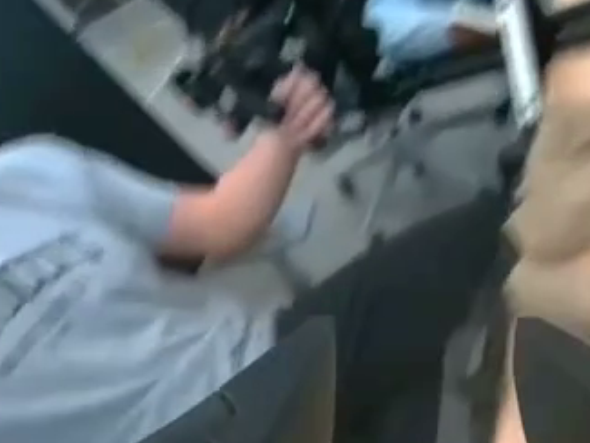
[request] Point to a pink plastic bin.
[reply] can't see any pink plastic bin
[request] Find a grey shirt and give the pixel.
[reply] 17,329
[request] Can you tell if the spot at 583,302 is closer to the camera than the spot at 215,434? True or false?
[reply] false
